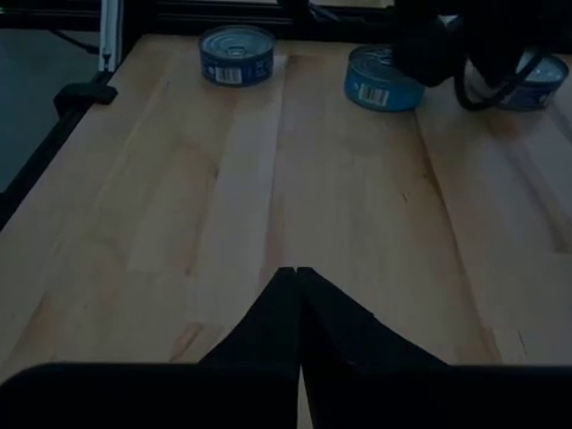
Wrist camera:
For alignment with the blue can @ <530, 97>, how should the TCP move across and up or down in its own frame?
10.6 inches to the right / 1.3 inches up

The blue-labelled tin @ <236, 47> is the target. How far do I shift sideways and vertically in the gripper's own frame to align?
1.4 inches to the left / 3.2 inches up

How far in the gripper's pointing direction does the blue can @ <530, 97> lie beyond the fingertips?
12.5 inches

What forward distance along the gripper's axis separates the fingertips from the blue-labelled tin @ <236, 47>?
14.5 inches

